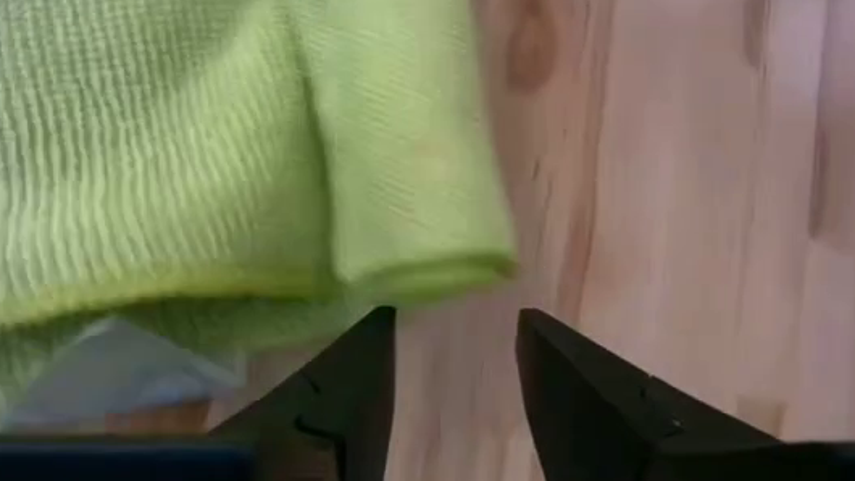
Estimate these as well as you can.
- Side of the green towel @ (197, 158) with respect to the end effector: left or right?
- Left.
